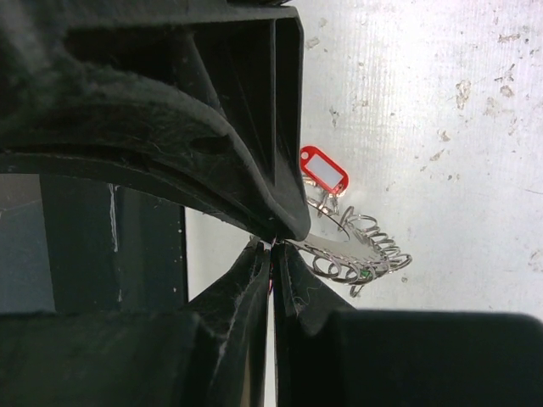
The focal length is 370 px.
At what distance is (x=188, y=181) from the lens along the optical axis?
0.322 ft

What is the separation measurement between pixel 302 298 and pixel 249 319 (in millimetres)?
13

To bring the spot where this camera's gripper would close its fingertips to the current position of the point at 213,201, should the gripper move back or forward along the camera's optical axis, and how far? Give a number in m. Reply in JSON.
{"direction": "back", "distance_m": 0.041}

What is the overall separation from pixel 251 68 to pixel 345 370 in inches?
3.50

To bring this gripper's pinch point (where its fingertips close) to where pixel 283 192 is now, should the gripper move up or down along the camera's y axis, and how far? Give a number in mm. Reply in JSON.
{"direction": "up", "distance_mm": 22}

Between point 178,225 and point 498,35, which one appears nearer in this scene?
point 498,35

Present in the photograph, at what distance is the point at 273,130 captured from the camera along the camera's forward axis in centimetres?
11.0

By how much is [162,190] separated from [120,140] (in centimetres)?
3.6

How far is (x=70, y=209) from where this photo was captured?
13.46 inches

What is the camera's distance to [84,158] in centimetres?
7.6

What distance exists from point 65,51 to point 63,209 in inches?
13.80

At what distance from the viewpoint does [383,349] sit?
31 millimetres

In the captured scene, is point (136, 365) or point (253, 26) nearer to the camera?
point (136, 365)

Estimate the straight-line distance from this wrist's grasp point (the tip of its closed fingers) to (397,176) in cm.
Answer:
18.7

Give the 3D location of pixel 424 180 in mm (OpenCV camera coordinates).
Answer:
(125, -19, 298)

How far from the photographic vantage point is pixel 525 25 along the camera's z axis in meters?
0.266

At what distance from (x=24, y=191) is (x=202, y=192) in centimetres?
32.2

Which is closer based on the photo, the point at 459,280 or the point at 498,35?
the point at 498,35

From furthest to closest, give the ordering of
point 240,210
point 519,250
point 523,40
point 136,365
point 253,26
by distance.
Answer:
1. point 519,250
2. point 523,40
3. point 240,210
4. point 253,26
5. point 136,365

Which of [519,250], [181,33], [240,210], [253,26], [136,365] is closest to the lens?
[136,365]

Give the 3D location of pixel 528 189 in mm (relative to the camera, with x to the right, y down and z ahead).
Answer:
(206, -11, 289)

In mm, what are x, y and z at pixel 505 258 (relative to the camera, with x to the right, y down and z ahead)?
(195, 46, 302)

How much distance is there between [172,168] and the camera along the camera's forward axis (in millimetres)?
92

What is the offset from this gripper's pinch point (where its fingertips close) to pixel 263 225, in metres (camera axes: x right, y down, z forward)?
(-0.003, -0.010, -0.021)

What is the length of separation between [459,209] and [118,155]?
28.9 cm

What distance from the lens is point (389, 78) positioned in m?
0.286

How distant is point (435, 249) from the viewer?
0.308 meters
